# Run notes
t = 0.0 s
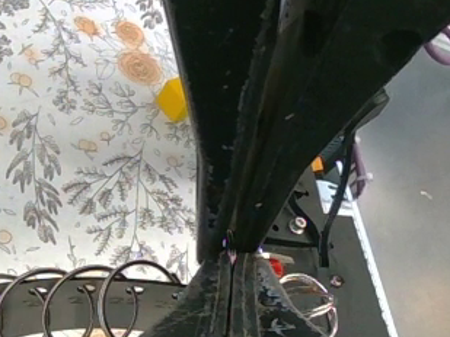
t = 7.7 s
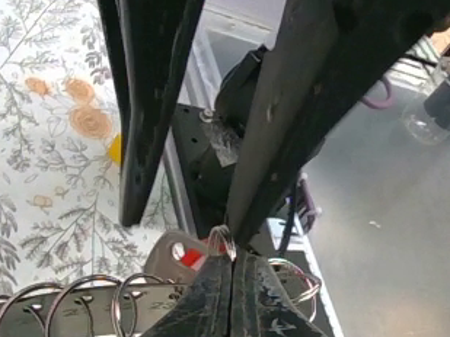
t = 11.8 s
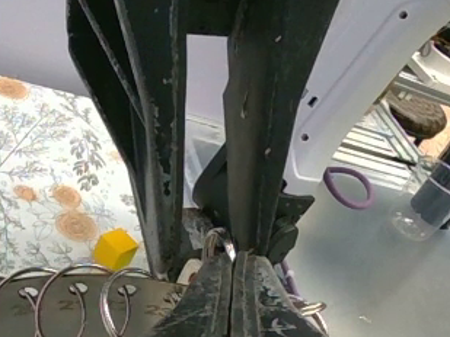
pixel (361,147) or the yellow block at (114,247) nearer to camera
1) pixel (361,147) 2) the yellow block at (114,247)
2
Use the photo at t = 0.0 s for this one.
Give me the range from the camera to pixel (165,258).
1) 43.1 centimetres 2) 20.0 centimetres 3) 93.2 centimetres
1
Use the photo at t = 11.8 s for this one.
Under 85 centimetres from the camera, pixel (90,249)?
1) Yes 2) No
1
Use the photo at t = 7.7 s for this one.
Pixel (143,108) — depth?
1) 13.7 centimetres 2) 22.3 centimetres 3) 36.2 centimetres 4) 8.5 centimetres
1
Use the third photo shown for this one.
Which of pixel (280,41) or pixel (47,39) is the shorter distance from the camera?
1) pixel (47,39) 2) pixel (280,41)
2
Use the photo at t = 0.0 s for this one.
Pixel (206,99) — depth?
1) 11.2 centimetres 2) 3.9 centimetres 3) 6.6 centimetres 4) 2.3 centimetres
1
